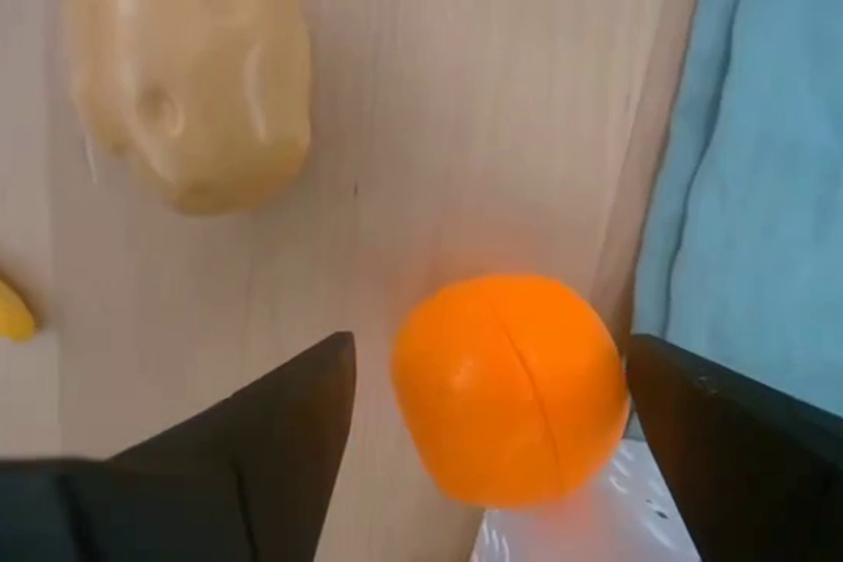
Query: To center the orange fruit at (x=509, y=387) on the gripper's axis, what sideways and vertical motion is required in mm? No need to be exact. Number only. Use signs: + is left and up.
Result: (-5, -1)
Query: Estimate how far from the lens the orange fruit at (x=509, y=387) is. Answer in mm. No need to be exact. Number only.
Result: 103
